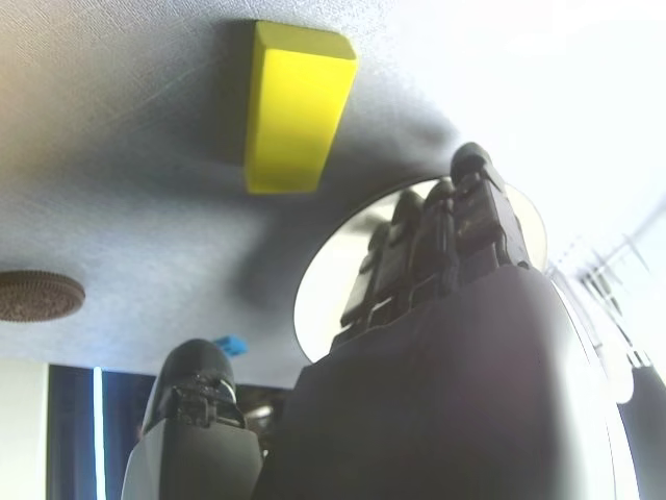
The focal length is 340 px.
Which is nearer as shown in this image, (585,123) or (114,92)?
(114,92)

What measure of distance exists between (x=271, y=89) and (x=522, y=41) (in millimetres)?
109

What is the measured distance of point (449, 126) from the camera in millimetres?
169

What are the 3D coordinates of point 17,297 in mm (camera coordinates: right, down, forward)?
(-167, 15, 164)

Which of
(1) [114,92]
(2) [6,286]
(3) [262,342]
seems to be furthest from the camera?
(3) [262,342]

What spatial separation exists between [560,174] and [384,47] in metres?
0.186

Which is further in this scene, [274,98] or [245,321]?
[245,321]

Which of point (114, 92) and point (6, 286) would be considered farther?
point (6, 286)

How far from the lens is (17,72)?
90 mm

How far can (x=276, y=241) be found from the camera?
8.10 inches

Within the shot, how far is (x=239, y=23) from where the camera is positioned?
0.326 feet

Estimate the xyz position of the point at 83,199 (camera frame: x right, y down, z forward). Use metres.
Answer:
(-0.109, -0.027, 0.136)

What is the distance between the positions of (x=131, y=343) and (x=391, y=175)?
24.1 centimetres

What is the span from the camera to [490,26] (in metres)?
0.130

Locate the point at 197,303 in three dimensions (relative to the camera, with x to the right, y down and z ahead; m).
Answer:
(-0.114, 0.027, 0.246)

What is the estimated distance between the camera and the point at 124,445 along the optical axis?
0.502 m

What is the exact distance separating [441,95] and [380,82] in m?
0.033

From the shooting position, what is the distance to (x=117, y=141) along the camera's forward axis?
119 mm

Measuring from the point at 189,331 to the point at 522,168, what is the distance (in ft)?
0.922

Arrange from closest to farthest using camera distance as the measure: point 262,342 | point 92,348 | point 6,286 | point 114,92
point 114,92, point 6,286, point 92,348, point 262,342

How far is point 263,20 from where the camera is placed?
0.101m

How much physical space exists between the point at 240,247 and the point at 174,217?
0.045 metres

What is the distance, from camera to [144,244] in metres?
0.172
